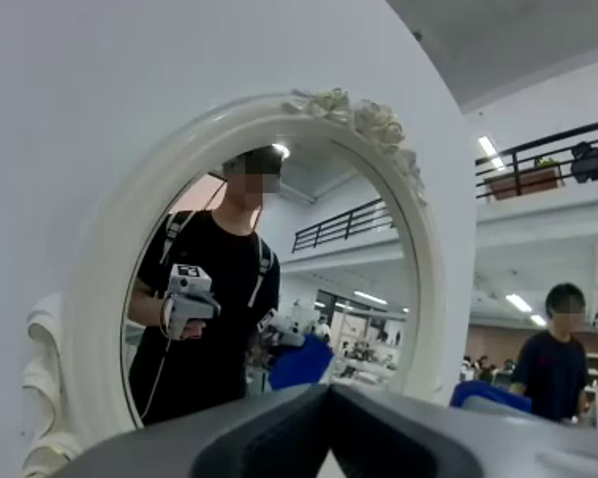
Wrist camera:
Input: Tell me the distance between the camera and point (514,87). Reply in plain English.
Output: The depth is 238.9 cm.
Input: Of point (408,86) and point (312,138), which sits deeper in the scene? Reply in plain English.
Output: It would be point (408,86).
Input: How far away does point (163,135) sit from the point where this was shot? Reply in plain English.
Output: The camera is 22.9 cm from point (163,135).
Input: What is the true 3D distance from point (127,198) to point (163,135)? Reply in plain English.
Output: Best guess: 7.7 cm.
Input: Given point (222,436) and point (127,198), return the one farther from the camera. Reply in plain English.
Output: point (127,198)
Input: What is the true 3D distance from point (312,138) to point (408,86)? Reply in plain English.
Output: My estimate is 41.5 cm.
Input: Distance of point (514,87) relative to point (195,108)? Reply in plain English.
Output: Somewhere around 435.2 cm.
